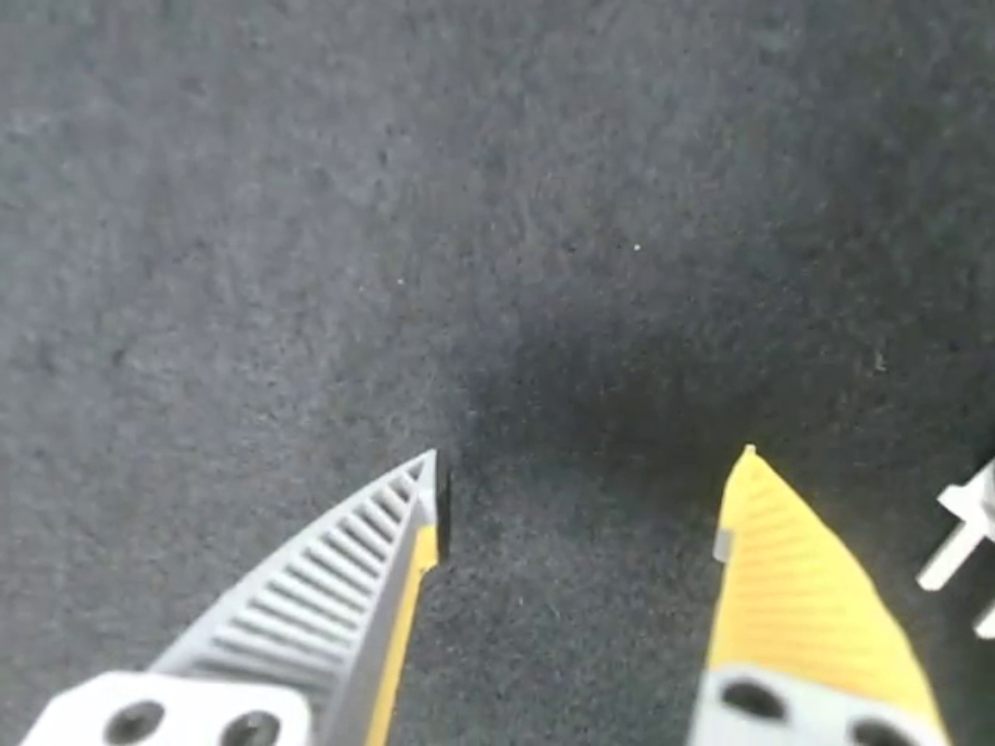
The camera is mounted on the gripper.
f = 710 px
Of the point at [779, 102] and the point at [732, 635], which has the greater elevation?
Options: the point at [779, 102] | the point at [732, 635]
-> the point at [732, 635]
